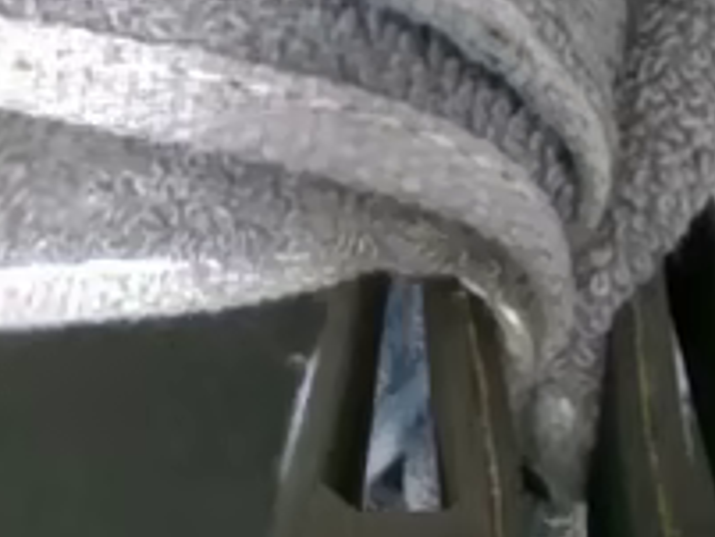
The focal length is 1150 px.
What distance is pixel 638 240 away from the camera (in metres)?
0.108

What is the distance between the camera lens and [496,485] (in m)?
0.094

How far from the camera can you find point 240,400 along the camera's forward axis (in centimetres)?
22.7

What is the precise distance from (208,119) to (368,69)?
15 mm

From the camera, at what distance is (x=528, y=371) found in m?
0.107

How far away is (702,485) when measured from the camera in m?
0.092

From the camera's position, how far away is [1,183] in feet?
0.351

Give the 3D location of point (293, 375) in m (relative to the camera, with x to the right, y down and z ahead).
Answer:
(-0.013, 0.021, 0.228)

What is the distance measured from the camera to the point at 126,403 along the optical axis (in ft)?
0.728

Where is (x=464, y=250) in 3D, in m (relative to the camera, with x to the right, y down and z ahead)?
(0.010, -0.002, 0.107)

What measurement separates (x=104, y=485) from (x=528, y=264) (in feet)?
0.470

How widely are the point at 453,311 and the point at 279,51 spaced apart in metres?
0.028

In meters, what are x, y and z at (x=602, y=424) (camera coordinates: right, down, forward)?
(0.022, 0.014, 0.103)

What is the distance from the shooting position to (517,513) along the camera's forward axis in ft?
0.303

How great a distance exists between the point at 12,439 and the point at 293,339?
0.057 m

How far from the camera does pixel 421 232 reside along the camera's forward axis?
107 mm
